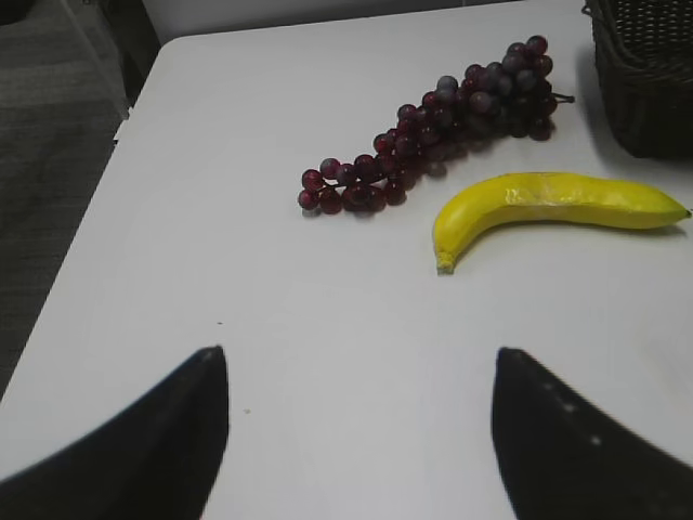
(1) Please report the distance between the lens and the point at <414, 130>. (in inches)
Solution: 17.8
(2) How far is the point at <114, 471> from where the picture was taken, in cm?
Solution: 7.1
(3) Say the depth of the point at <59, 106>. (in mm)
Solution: 1811
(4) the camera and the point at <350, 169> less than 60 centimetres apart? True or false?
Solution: true
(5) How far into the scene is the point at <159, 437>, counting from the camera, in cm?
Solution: 8.2
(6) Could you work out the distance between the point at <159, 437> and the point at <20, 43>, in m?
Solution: 2.557
